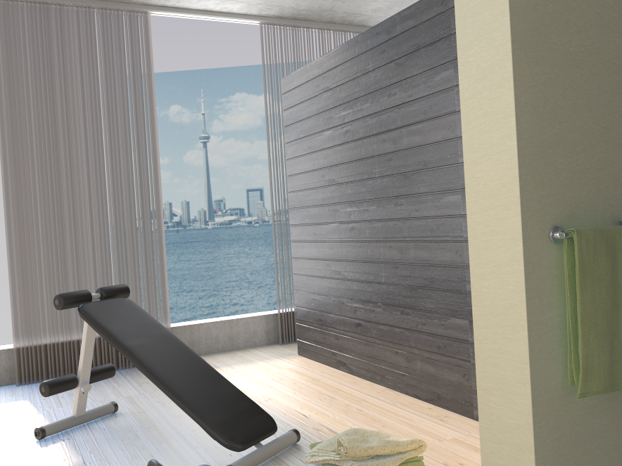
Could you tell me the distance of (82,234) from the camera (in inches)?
181

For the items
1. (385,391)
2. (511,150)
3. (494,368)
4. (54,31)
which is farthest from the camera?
(54,31)

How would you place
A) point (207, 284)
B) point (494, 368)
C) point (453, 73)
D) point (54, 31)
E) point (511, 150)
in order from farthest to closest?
point (207, 284)
point (54, 31)
point (453, 73)
point (494, 368)
point (511, 150)

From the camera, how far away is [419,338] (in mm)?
3436

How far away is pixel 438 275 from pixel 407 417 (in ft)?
2.43

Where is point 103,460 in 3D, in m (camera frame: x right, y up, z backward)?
(-0.94, -1.04, -2.83)

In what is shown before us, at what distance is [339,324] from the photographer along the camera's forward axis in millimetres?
4228

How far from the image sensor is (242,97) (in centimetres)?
3409

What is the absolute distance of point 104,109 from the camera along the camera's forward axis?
4.67 meters

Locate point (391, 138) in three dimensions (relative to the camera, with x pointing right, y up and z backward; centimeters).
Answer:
(46, 54, -355)

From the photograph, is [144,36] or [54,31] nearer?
[54,31]

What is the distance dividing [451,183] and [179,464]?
6.02ft

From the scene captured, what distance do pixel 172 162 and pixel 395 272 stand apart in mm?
32101

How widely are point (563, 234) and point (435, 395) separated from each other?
1979mm

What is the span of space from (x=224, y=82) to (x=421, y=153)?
32243 millimetres

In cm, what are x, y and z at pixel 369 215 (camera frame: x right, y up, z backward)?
(36, 11, -381)

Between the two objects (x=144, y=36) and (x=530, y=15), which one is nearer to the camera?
(x=530, y=15)

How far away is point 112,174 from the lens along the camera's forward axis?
4697 mm

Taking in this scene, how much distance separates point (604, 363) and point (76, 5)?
4.37 meters

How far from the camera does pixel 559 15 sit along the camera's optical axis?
5.36 ft

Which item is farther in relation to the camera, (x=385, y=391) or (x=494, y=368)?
(x=385, y=391)

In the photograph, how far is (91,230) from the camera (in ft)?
15.2

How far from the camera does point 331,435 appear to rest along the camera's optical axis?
298cm
